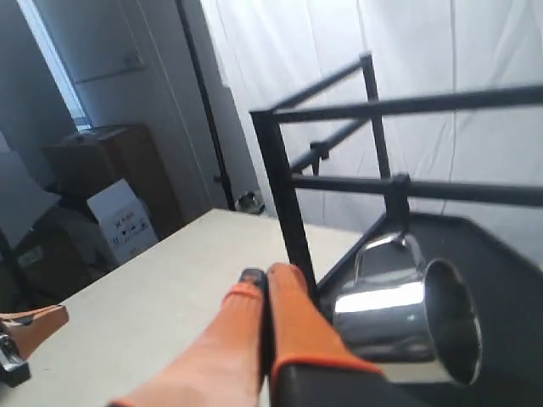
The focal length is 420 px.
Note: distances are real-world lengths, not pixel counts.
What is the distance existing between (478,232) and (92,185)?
1.992m

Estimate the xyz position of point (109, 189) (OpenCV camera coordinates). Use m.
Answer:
(-0.669, 0.014, 1.744)

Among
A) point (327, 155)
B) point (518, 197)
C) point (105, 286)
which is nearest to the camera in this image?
point (518, 197)

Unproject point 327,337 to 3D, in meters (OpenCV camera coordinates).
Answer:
(0.011, 0.029, 0.079)

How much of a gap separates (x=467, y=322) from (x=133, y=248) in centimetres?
161.9

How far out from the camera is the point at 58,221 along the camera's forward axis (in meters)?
1.970

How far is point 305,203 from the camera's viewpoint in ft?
3.722

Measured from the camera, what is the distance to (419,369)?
0.924ft

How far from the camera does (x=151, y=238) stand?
71.87 inches

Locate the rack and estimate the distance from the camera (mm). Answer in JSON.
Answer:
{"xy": [283, 186], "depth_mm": 371}

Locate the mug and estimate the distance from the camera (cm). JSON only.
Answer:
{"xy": [398, 319], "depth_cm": 28.7}

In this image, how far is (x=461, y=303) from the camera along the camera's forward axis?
31.7cm

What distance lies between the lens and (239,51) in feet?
3.411

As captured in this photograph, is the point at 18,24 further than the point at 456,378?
Yes

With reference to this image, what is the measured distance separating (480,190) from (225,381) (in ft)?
0.816

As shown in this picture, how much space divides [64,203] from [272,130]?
1.916 metres

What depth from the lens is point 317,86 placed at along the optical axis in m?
0.431

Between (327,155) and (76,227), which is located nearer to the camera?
(327,155)

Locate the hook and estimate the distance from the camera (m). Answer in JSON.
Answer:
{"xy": [396, 208], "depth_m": 0.306}

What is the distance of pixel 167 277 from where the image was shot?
948mm
